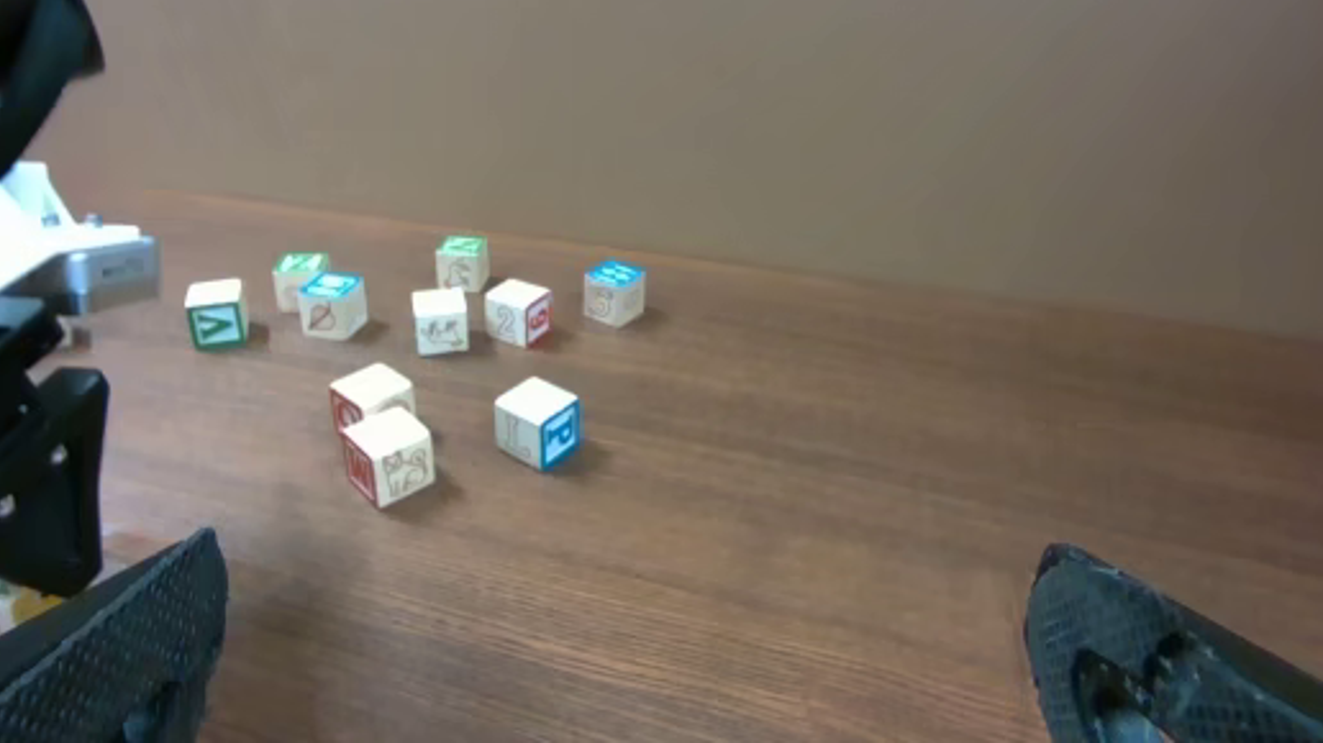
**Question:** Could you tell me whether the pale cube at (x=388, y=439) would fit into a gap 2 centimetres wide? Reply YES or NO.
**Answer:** NO

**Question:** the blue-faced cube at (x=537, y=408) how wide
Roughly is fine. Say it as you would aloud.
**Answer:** five centimetres

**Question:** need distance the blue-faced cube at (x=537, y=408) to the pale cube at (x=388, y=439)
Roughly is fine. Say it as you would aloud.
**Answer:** seven centimetres

